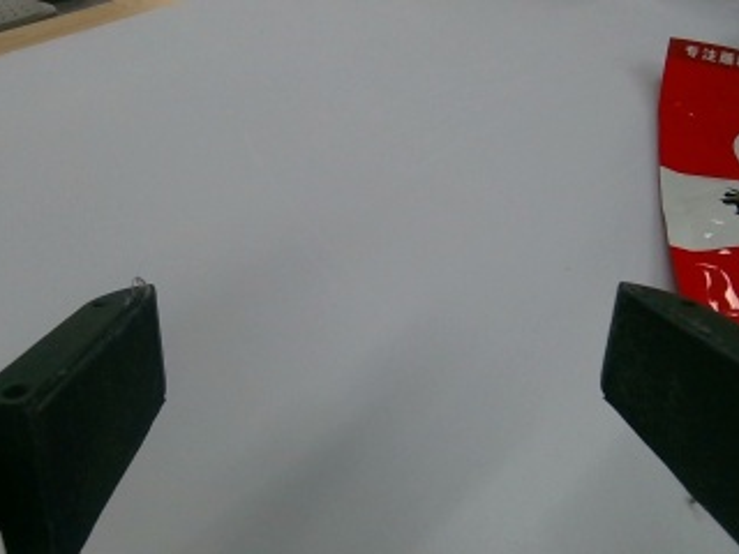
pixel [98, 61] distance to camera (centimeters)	30.2
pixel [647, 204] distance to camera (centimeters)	23.6
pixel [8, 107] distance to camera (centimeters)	26.7
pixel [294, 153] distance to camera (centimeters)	25.1
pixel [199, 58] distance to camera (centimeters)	30.7
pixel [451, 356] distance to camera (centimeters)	18.0
